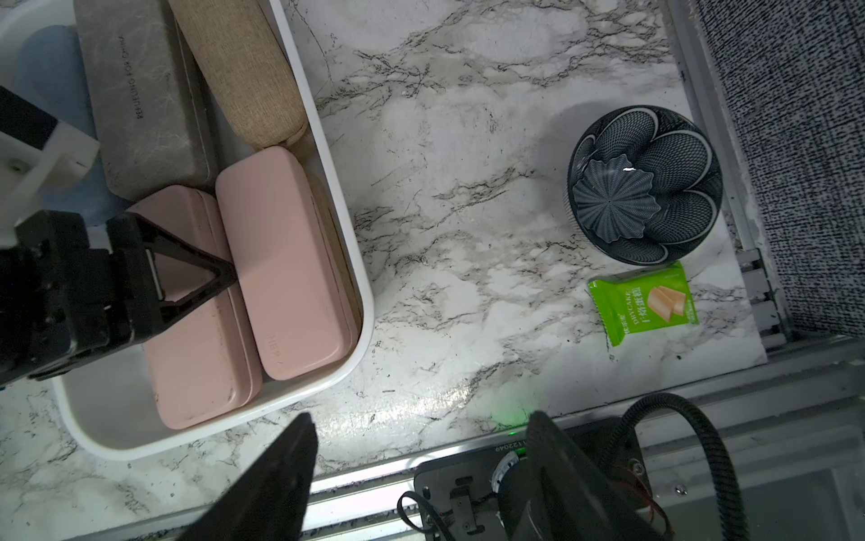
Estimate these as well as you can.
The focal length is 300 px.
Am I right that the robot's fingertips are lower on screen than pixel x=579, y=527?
No
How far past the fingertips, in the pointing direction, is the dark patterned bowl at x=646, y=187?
8.2 in
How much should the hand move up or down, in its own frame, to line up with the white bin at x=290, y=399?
Down: 3.7 in
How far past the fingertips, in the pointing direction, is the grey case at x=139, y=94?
8.1 in
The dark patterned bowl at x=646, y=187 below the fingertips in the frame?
No
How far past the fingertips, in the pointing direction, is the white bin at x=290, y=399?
3.8 in
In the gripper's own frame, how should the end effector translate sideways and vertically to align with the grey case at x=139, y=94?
Left: 9.0 in, up: 3.7 in
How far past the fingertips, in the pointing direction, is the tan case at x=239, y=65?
8.3 in
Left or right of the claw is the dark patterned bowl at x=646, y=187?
Right
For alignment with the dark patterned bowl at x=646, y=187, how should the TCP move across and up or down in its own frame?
Right: 7.7 in, up: 1.0 in
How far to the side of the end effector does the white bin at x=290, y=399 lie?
Left: 3.9 in
